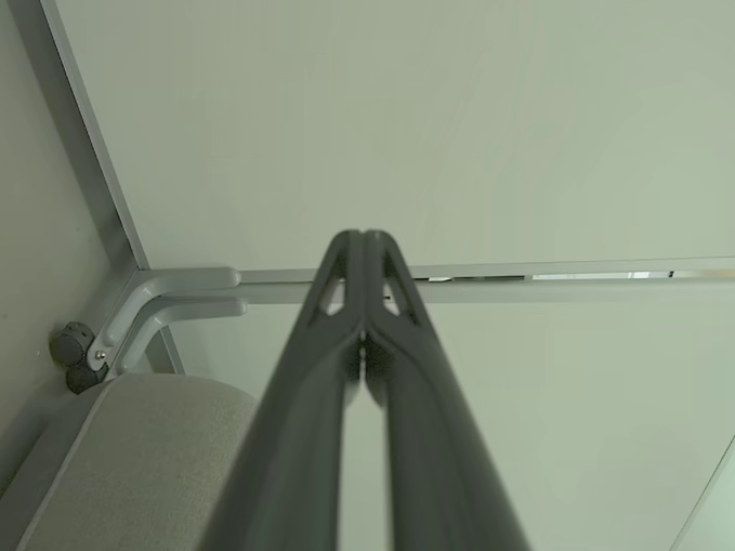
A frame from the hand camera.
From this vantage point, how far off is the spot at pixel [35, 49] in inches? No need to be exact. 28 inches
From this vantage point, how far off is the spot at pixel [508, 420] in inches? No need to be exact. 46 inches
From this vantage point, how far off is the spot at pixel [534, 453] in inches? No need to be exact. 48 inches
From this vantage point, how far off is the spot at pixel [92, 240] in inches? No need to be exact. 35 inches
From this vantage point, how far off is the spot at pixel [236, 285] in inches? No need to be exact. 37 inches
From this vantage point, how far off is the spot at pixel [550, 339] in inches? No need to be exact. 39 inches
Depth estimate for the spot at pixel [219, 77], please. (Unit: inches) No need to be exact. 28 inches
